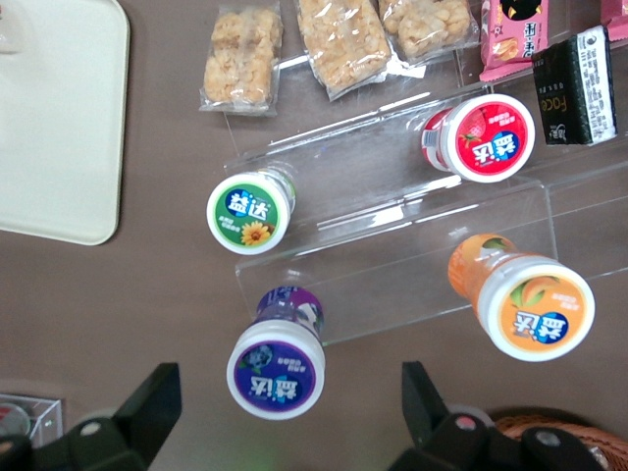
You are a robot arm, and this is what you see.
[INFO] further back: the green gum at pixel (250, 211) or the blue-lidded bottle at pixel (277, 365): The green gum
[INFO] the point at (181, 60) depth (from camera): 394 millimeters
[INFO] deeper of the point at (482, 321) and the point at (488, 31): The point at (488, 31)
